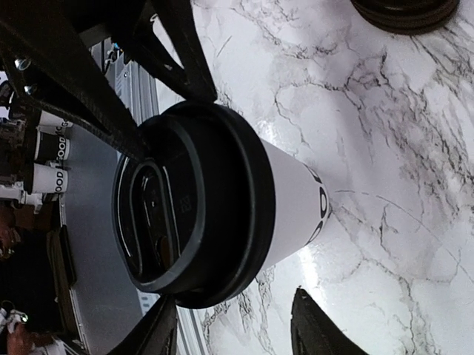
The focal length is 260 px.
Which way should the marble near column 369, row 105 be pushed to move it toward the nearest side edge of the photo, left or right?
Right
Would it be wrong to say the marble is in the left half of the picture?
Yes
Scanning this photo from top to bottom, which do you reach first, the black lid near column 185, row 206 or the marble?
The marble
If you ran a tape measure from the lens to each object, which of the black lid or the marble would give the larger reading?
The marble
